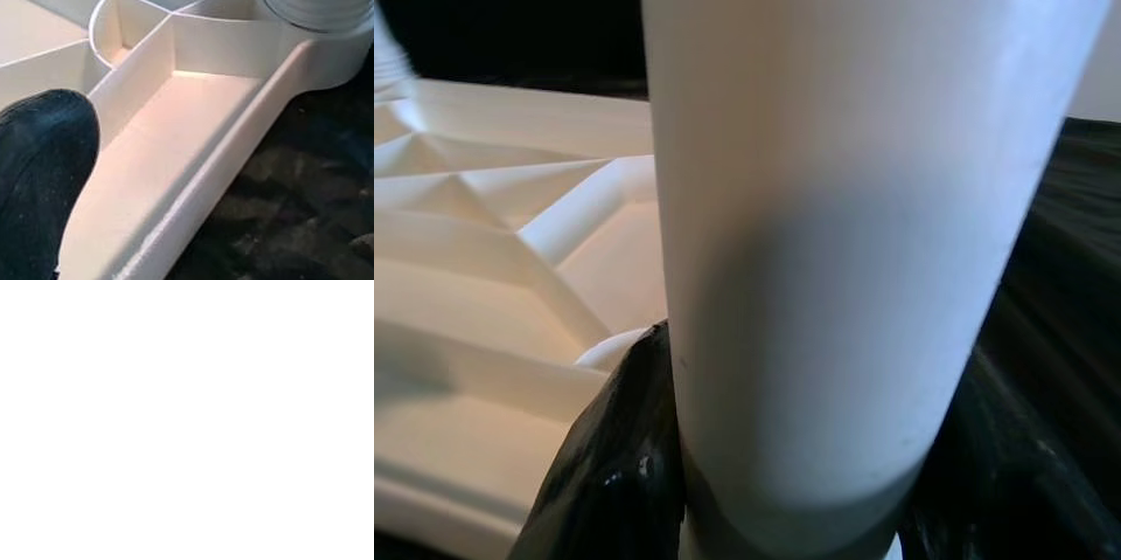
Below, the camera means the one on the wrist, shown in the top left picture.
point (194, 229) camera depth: 6 inches
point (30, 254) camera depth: 3 inches
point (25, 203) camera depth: 3 inches
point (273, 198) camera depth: 6 inches
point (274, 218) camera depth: 6 inches
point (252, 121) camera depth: 6 inches
